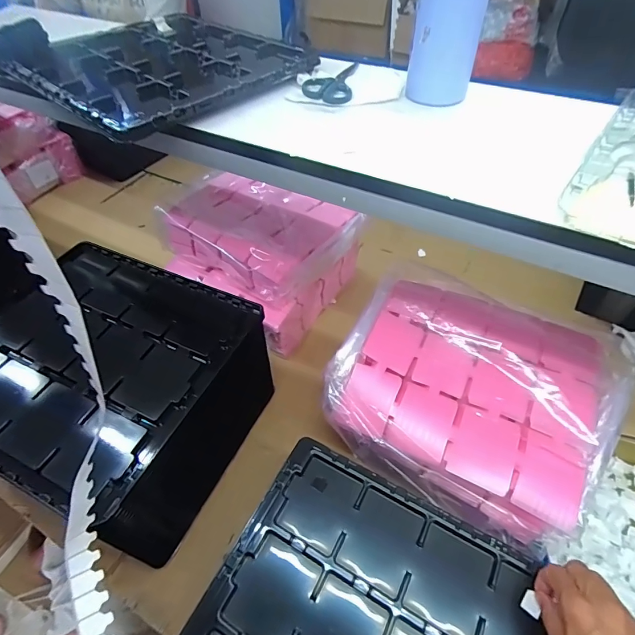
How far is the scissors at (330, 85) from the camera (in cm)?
55.6
